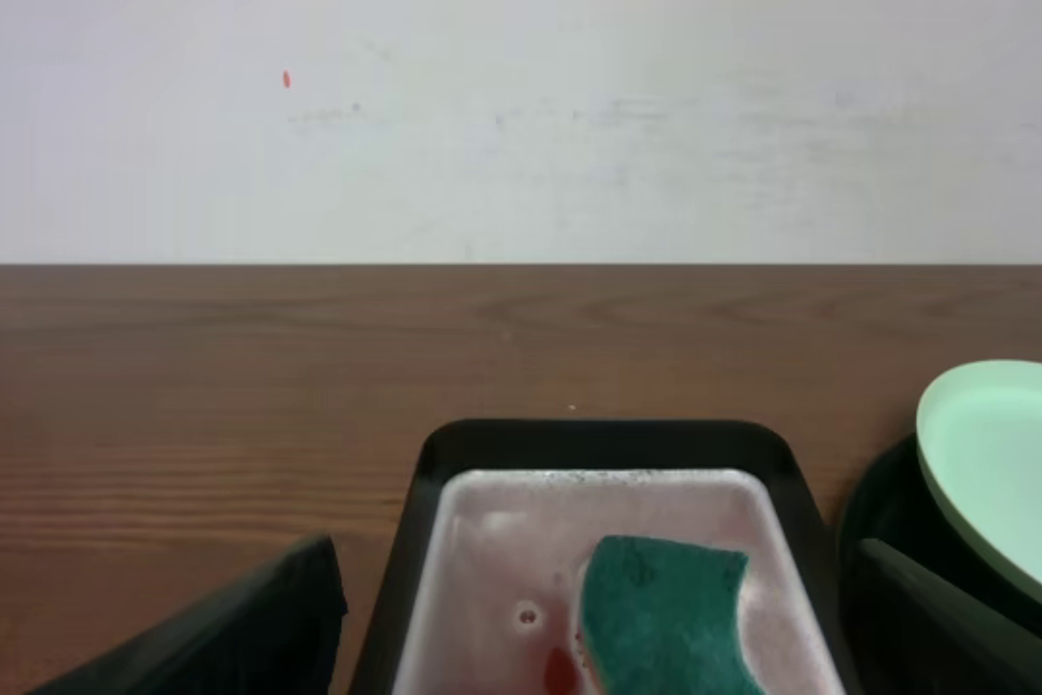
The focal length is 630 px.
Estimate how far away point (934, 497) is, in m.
0.316
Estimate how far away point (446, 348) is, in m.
0.465
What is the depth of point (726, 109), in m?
0.545
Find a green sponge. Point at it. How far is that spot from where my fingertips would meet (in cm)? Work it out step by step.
Where the fingertips would meet: pixel (589, 570), depth ≈ 9.5 cm
Green sponge: pixel (658, 599), depth ≈ 24.8 cm
Ahead = object depth - fingertip depth = 24.8 - 9.5 = 15.3 cm
Right of the fingertips ≈ 2.6 cm
Down from the fingertips ≈ 6.5 cm
Distance = √(ahead² + right² + down²) = √(15.3² + 2.6² + 6.5²) = 16.8 cm
